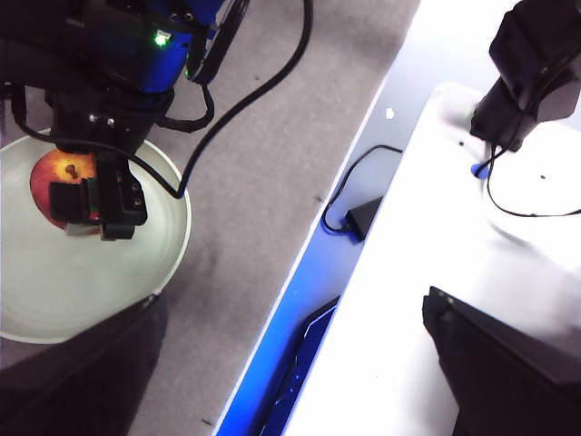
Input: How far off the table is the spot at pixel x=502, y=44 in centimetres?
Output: 10.9 cm
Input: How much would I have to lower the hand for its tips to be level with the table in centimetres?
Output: 23.3 cm
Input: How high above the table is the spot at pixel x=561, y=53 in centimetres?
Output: 13.9 cm
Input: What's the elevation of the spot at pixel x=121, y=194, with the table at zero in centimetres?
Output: 8.8 cm
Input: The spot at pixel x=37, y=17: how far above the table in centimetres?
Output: 20.8 cm
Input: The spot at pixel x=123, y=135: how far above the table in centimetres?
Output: 12.2 cm
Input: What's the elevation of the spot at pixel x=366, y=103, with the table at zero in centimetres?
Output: 0.0 cm
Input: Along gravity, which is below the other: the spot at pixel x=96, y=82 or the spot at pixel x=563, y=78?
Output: The spot at pixel x=563, y=78
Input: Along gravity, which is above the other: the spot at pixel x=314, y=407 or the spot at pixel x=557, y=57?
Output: The spot at pixel x=557, y=57
